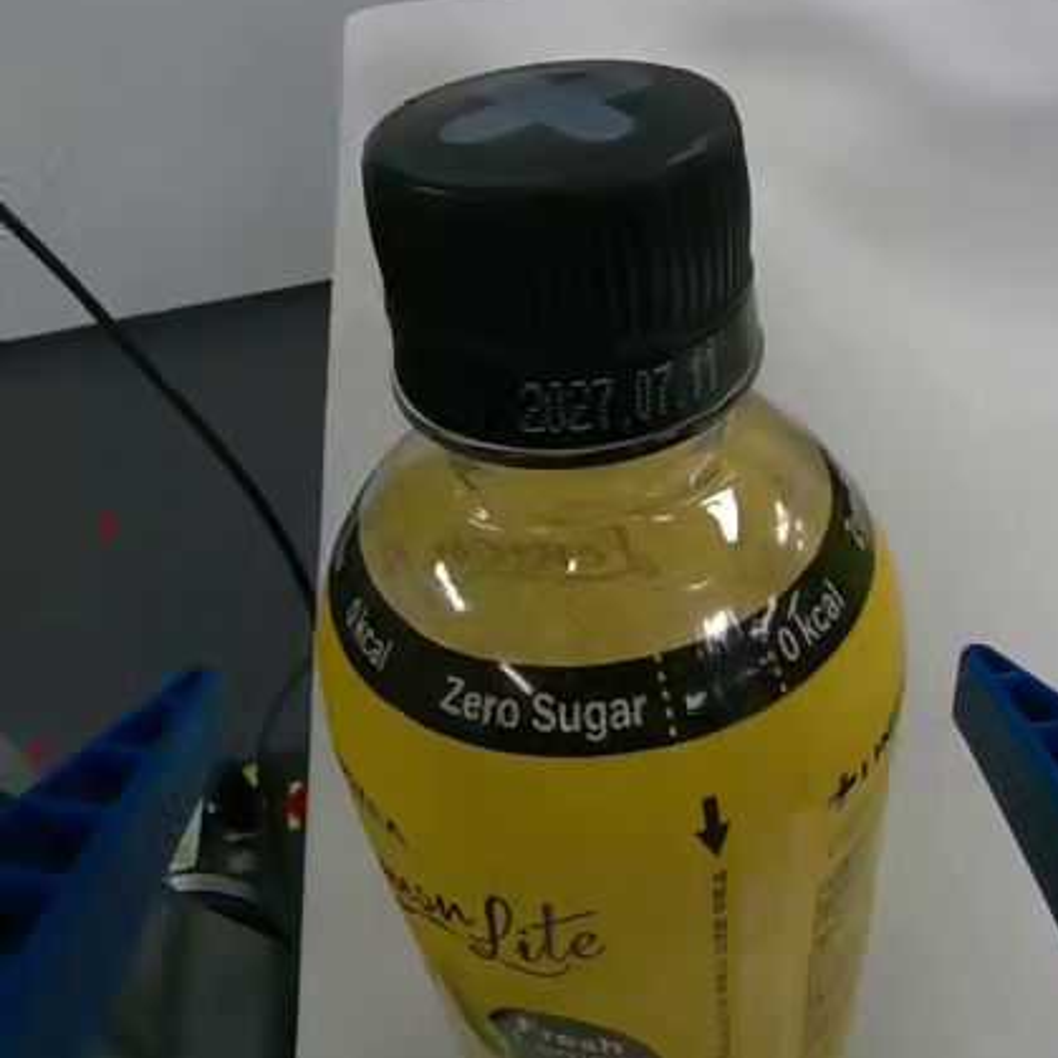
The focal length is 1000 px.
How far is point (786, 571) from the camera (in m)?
0.087
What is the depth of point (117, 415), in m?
1.745
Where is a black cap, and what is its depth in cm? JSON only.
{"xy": [561, 243], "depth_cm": 6.8}
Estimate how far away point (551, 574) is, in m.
0.083
